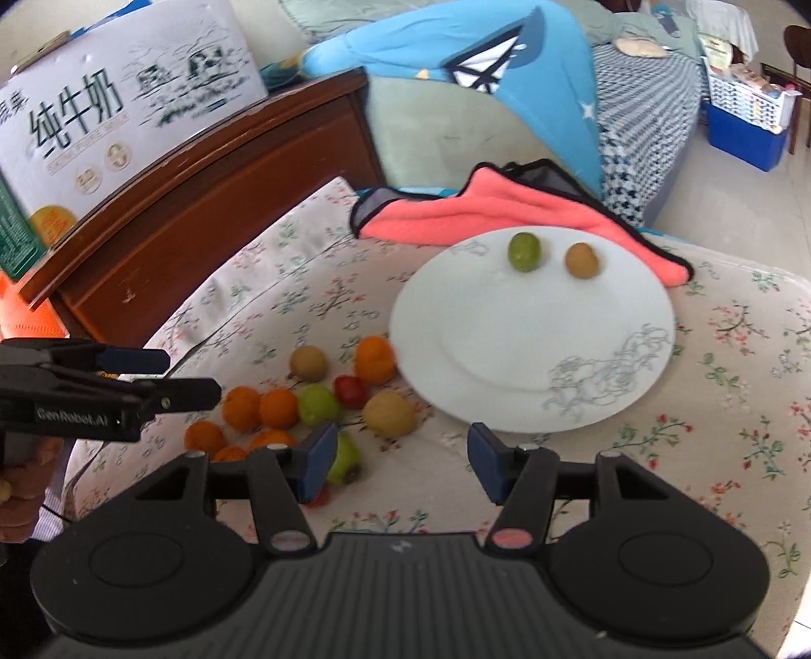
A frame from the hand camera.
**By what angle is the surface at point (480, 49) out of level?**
About 84 deg

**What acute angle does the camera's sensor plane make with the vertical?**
About 42 deg

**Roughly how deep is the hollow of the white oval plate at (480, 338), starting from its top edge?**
About 13 mm

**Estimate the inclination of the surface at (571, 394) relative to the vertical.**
About 72 deg

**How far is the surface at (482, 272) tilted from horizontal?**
About 10 deg

